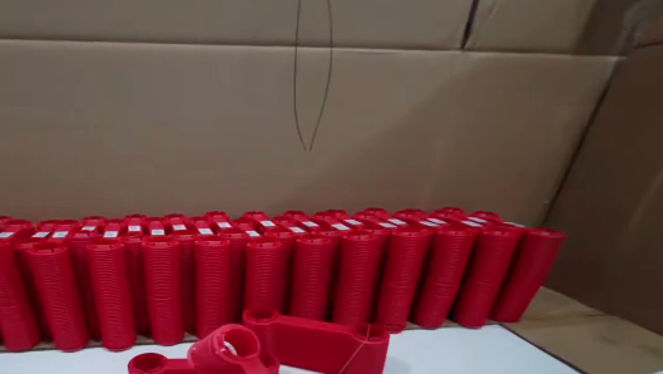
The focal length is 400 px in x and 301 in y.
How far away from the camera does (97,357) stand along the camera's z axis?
38.2 centimetres

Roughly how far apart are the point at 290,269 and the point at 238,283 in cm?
6.7

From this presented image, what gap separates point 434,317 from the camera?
1.843 feet

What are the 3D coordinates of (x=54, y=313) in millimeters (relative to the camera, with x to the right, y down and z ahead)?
(-311, 180, 378)

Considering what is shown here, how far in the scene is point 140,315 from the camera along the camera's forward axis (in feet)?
1.387

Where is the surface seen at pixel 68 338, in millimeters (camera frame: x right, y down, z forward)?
(-308, 230, 388)

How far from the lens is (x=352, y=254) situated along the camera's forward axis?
50.1 cm

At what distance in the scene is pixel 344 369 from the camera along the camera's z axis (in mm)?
388

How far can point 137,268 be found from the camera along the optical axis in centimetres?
41.7

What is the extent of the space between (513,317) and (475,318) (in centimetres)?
6.0

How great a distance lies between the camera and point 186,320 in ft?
1.414

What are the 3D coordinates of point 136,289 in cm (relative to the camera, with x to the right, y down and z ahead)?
(-22.1, 15.1, 41.7)

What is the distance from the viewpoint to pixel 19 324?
36.7 centimetres

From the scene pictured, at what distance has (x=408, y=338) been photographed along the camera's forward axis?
0.529 metres
